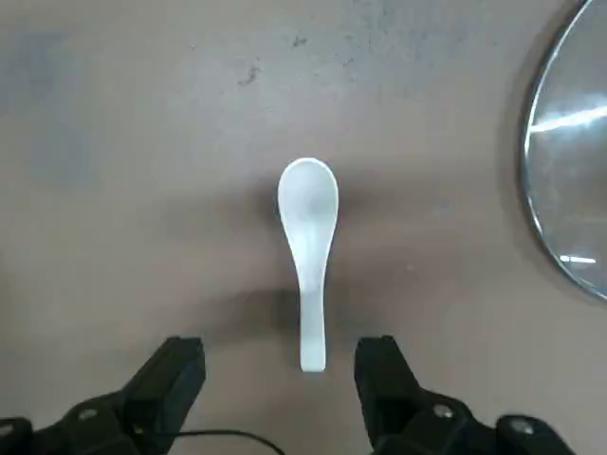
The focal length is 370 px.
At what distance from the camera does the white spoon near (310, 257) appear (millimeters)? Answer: 233 millimetres
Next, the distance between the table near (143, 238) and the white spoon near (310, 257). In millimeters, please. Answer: 107 millimetres
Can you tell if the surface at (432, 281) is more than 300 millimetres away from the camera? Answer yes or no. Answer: no
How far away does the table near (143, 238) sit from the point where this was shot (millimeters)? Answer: 233 millimetres
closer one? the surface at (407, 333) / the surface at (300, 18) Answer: the surface at (300, 18)
